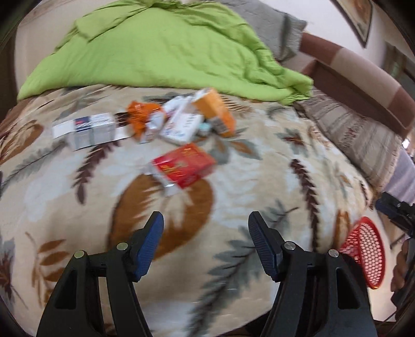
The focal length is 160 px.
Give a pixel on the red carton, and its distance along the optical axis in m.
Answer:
(185, 164), 0.212 m

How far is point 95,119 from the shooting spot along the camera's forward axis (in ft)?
0.661

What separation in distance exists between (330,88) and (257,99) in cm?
59.5

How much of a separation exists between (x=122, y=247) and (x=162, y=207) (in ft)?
0.361

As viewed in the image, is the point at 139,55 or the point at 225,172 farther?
the point at 139,55

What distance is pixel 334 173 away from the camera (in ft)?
1.120

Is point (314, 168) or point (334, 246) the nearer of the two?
point (334, 246)

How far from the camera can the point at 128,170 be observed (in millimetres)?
204

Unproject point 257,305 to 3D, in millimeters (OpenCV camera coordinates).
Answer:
(59, 155, 132)

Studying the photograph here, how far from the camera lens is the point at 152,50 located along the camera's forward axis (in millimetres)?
391

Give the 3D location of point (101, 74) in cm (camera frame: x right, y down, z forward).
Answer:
(-31.8, -30.0, 33.7)

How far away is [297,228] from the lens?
205mm

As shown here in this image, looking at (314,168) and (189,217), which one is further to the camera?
(314,168)

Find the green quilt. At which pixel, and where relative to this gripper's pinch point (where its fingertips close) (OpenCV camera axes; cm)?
(161, 49), offset (-15.5, -45.6, 27.7)

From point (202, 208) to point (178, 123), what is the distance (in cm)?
16.1

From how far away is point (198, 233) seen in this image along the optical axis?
16.9cm

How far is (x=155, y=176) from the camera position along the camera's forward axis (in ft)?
0.666

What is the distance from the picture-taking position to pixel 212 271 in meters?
0.143

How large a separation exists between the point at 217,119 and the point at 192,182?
139 mm
